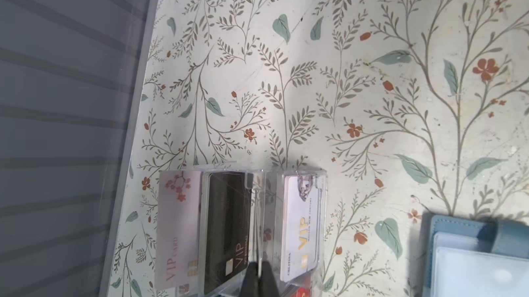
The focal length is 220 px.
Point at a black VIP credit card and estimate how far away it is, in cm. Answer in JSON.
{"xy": [230, 194], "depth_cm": 18.4}
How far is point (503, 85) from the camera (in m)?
0.174
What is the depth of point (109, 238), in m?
0.384
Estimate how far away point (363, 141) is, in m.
0.214
